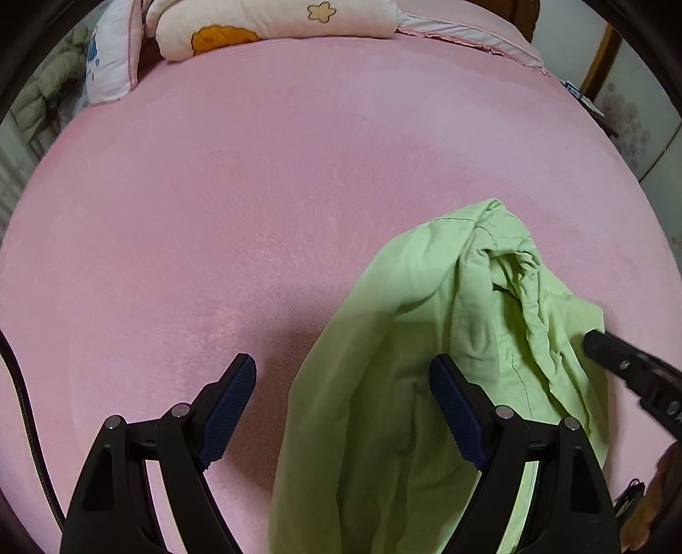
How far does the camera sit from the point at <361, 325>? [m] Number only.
0.112

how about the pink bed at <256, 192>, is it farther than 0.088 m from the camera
yes

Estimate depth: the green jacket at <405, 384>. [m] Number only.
0.116

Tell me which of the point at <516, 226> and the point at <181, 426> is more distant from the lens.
point at <516, 226>

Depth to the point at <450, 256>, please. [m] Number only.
0.119

